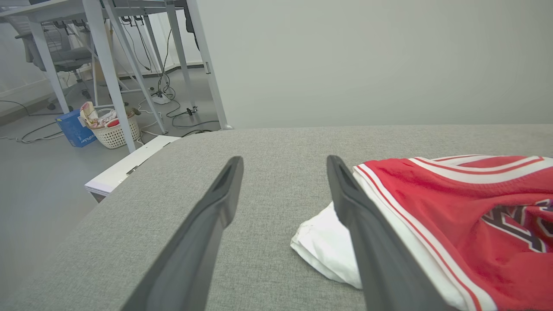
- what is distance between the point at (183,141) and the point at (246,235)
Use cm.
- around 29.9 cm
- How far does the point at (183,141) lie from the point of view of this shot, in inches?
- around 17.5 in
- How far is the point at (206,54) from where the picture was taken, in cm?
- around 60.7 cm
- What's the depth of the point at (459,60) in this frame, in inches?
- around 19.1 in
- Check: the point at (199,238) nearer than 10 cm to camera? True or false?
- true
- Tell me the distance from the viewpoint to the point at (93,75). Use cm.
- around 183.7 cm
